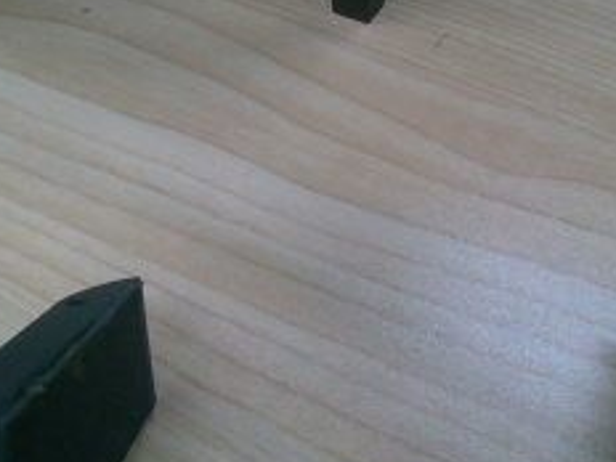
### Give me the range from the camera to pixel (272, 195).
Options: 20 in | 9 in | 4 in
4 in

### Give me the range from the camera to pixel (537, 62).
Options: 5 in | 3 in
5 in

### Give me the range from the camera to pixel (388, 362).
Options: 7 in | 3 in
3 in

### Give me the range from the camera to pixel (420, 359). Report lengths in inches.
3 in

